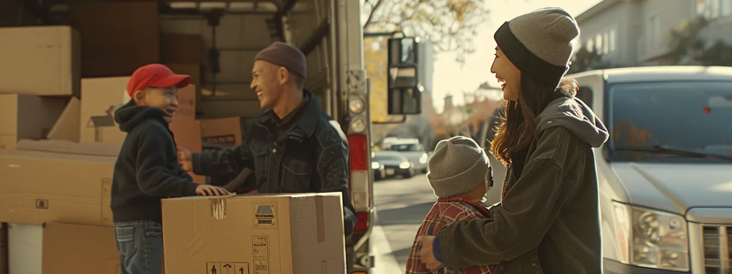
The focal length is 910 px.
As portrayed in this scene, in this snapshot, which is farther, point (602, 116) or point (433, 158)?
point (602, 116)

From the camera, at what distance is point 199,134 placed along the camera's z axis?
5.91 metres

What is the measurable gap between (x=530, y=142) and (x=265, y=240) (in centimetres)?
111

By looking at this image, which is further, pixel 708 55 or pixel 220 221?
pixel 708 55

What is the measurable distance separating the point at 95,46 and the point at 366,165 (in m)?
2.91

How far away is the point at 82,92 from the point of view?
565 centimetres

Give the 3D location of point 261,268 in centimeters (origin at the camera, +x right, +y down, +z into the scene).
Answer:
(-37, 46, 320)

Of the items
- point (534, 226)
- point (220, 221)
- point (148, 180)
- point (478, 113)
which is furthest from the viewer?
point (478, 113)

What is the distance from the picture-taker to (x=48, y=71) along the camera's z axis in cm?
571

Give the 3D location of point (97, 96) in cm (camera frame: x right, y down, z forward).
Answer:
(-167, -26, 563)

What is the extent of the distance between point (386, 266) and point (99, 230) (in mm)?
5092

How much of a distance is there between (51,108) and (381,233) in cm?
820

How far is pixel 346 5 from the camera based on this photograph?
16.7 feet

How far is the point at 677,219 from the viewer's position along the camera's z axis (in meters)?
4.64

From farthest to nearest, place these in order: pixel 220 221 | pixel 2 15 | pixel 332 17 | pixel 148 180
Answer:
pixel 2 15, pixel 332 17, pixel 148 180, pixel 220 221

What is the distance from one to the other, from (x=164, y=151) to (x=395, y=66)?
6.47 feet

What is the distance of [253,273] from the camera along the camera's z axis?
3.21m

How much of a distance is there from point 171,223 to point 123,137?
2.33m

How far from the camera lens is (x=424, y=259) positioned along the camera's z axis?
2572 millimetres

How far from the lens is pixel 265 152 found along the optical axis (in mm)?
3912

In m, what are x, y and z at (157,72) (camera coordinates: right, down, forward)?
(-0.97, -0.30, 4.20)

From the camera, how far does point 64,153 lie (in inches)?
201

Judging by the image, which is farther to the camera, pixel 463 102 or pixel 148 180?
pixel 463 102
